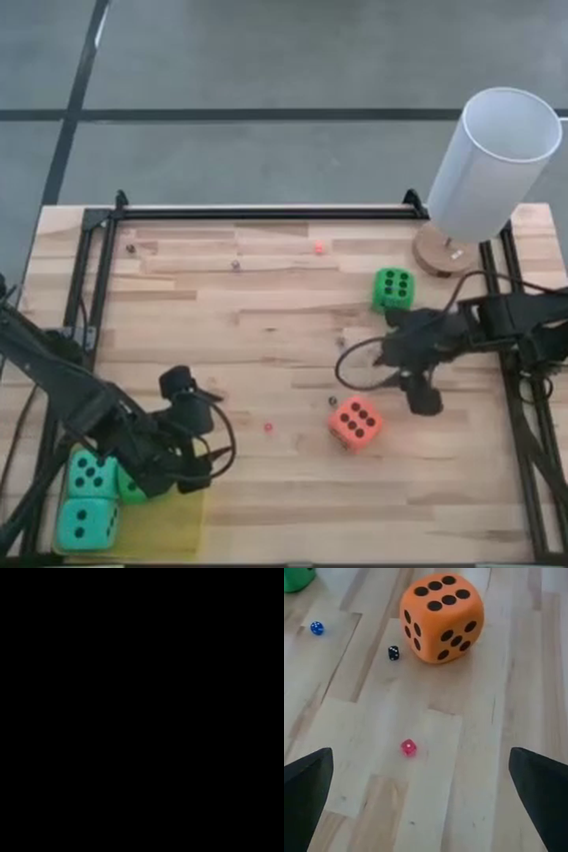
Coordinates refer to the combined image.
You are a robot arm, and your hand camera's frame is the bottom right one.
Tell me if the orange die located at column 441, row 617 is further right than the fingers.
yes
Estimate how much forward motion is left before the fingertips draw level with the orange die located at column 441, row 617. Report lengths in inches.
7.9
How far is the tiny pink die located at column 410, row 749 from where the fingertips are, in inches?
6.6
